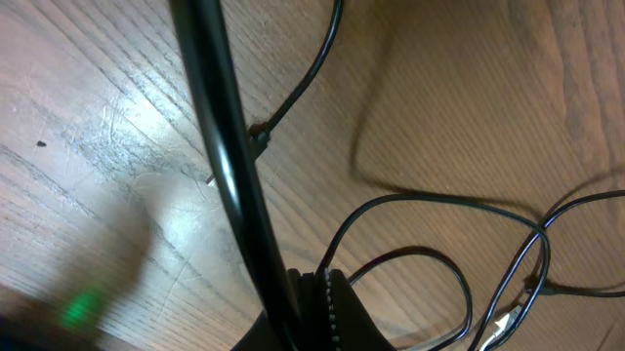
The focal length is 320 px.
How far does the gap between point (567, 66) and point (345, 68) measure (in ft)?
0.447

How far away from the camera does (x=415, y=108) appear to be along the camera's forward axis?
189 mm

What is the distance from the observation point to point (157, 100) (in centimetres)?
17.0

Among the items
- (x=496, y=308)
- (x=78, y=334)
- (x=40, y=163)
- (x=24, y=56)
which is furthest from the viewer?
(x=496, y=308)

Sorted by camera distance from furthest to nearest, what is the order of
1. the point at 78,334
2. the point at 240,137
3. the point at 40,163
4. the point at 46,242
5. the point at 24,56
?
1. the point at 78,334
2. the point at 46,242
3. the point at 40,163
4. the point at 24,56
5. the point at 240,137

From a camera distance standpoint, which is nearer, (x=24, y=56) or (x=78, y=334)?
(x=24, y=56)

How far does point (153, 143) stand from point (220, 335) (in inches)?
6.59

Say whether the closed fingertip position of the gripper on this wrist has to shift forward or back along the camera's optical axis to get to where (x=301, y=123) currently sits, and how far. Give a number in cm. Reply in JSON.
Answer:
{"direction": "forward", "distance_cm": 8.9}

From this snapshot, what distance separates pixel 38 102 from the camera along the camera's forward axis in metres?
0.163

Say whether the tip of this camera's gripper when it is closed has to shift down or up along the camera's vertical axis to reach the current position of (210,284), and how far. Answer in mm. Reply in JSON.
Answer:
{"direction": "down", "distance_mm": 46}

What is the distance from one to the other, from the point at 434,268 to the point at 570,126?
0.449ft

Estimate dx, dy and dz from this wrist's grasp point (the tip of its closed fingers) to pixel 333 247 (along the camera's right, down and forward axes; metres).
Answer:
(0.014, 0.018, 0.133)

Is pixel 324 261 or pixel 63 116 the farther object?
pixel 324 261

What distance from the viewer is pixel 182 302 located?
0.773ft

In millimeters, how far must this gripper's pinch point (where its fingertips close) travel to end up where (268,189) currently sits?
113

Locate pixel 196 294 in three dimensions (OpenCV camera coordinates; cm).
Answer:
(-8.8, 8.8, 23.4)

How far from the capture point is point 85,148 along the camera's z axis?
6.94 inches

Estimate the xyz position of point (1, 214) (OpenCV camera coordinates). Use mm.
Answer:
(-187, 23, 188)

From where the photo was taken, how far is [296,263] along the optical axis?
0.757 ft

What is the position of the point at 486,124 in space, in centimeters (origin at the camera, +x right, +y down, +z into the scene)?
(10.8, -3.3, 19.9)

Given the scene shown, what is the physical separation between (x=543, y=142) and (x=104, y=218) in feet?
0.949

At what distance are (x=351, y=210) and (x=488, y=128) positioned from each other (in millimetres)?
102

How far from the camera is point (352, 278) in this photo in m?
0.244

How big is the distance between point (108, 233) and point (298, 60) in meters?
0.161

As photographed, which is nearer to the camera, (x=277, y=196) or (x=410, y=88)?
(x=410, y=88)

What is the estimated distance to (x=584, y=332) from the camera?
12.42 inches

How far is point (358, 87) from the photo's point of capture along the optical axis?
0.588 feet
